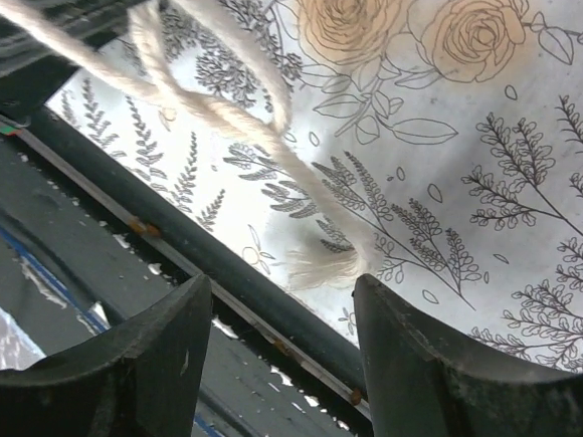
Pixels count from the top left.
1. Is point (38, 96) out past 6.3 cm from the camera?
yes
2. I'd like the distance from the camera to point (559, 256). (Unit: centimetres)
13
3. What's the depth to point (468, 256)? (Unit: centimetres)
14
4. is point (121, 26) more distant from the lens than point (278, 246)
no
